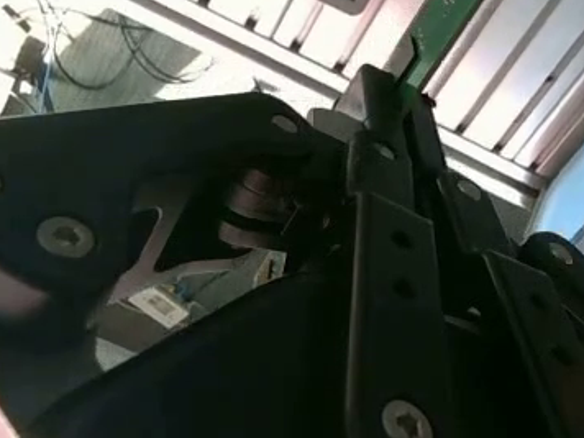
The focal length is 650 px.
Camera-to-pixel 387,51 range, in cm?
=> 50.8 cm
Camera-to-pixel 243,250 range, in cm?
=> 11.8 cm
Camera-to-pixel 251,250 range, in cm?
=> 12.0 cm
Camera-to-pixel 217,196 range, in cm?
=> 11.2 cm
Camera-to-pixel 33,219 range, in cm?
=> 7.9 cm
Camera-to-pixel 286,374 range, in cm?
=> 7.6 cm
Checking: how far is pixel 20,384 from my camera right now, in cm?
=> 7.3 cm
